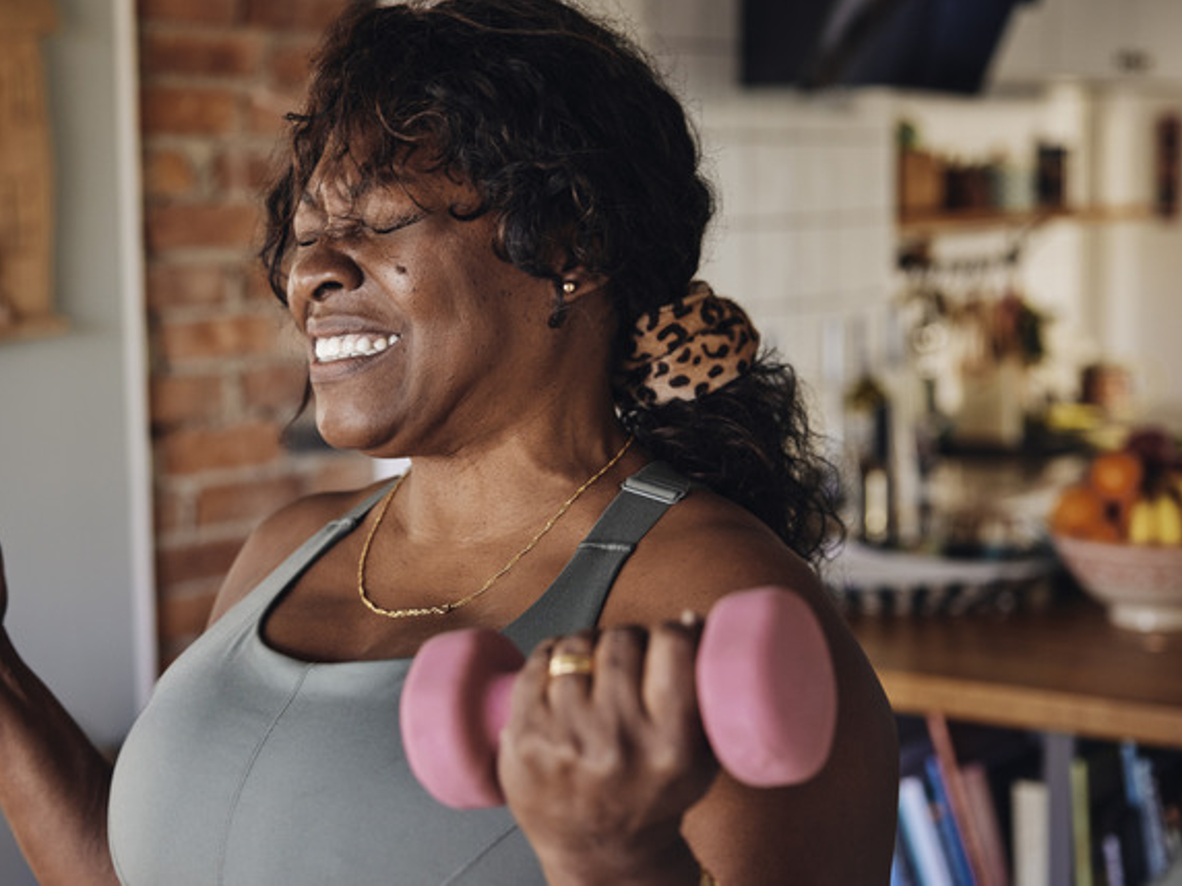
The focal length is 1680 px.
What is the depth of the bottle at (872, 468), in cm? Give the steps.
Opposite edges: (864, 371), (881, 546)
Real span ≈ 38.2 cm
Span in pixels = sqrt((881 - 864)^2 + (546 - 371)^2) = 176 px
Depth = focal length * real span / span in pixels = 1680 * 38.2 / 176 = 364.6 cm
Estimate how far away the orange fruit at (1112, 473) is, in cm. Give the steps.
Opposite edges: (1087, 475), (1145, 475)
Real span ≈ 8.2 cm
Span in pixels = 1145 - 1087 = 58 px
Depth = focal length * real span / span in pixels = 1680 * 8.2 / 58 = 237.5 cm
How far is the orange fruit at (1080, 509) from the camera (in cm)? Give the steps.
Opposite edges: (1048, 523), (1120, 523)
Real span ≈ 10.4 cm
Span in pixels = 1120 - 1048 = 72 px
Depth = focal length * real span / span in pixels = 1680 * 10.4 / 72 = 242.7 cm
